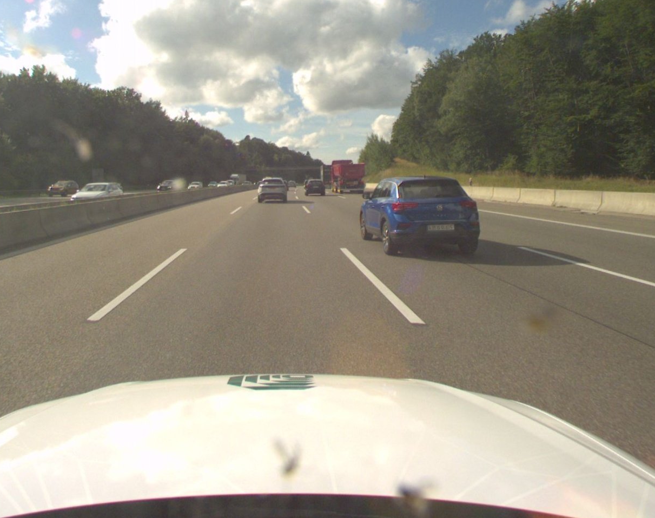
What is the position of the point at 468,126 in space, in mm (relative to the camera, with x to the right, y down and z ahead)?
(19937, -19072, 76505)

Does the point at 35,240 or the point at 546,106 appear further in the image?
the point at 546,106

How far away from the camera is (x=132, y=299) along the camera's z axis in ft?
22.1

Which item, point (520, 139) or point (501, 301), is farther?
point (520, 139)

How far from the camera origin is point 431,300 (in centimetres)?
688

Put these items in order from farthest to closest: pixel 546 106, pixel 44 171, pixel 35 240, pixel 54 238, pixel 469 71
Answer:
pixel 469 71, pixel 44 171, pixel 546 106, pixel 54 238, pixel 35 240

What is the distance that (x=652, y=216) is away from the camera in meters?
18.7

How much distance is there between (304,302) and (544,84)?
230 feet

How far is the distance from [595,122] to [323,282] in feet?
207

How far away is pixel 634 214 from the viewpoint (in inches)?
777

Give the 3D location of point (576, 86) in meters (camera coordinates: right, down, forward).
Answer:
(27.05, -18.95, 59.41)

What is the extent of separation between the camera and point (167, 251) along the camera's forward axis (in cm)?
1114

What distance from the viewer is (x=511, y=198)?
29876 millimetres

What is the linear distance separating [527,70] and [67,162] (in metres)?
64.7

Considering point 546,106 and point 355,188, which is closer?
point 355,188

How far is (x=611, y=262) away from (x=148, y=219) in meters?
15.9

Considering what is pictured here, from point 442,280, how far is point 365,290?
4.49ft

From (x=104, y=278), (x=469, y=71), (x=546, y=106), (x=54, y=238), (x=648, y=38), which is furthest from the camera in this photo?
(x=469, y=71)

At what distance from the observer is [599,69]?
56135mm

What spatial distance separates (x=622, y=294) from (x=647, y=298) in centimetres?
29

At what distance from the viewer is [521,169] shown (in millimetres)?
69662

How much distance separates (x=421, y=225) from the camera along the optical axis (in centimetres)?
893

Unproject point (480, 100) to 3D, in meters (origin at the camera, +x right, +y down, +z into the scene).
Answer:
(21.50, -22.59, 75.91)
